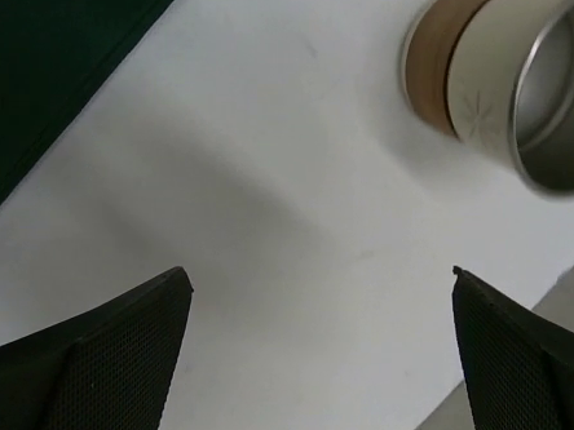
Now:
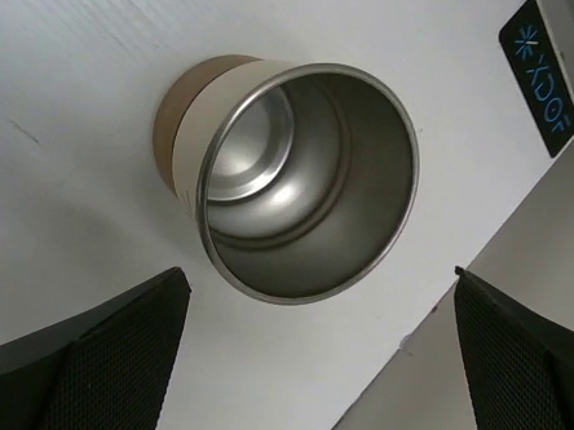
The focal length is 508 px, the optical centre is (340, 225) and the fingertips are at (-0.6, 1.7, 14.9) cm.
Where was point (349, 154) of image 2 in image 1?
out of view
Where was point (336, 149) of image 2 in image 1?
[566, 65]
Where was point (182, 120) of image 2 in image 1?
[462, 39]
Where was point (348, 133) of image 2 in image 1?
out of view
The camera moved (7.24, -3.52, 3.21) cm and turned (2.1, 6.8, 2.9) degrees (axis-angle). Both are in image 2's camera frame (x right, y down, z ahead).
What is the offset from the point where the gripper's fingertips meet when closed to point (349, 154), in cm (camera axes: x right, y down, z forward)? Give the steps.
Match in image 1: out of view, so can't triangulate
Depth ≈ 20.4 cm
Right of the camera = (x − centre x) × depth / focal length = (349 − 340) × 20.4 / 508 = 0.4 cm
Down from the camera = (y − centre y) × depth / focal length = (154 − 225) × 20.4 / 508 = -2.9 cm
Offset = (right, down, depth) − fingertips = (0.4, -2.9, 20.4) − (-0.6, 1.7, 14.9) = (1.0, -4.6, 5.5) cm
Would closing now pinch that exact spot? no
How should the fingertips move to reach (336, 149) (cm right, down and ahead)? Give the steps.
Match in image 1: (566, 65)
Lens distortion: small
Without the rotation = (566, 65) rotated by (-2.1, -6.8, -2.9) degrees = (488, 82)
Disparity in x = 488 − 336 = 152 px
Pixels from centre = 488 − 340 = 148 px
Depth = (focal length × move right − pixels from centre × move ahead) / disparity = (508 × 7.24 − 148 × 3.21) / 152 = (3677.92 − 475.08) / 152 = 3202.84 / 152 = 21.1 cm
Right of the camera = (x − centre x) × depth / focal length = (336 − 340) × 21.1 / 508 = -0.2 cm
Down from the camera = (y − centre y) × depth / focal length = (149 − 225) × 21.1 / 508 = -3.2 cm
Offset = (right, down, depth) − fingertips = (-0.2, -3.2, 21.1) − (-0.6, 1.7, 14.9) = (0.4, -4.9, 6.2) cm
Would closing now pinch that exact spot? no
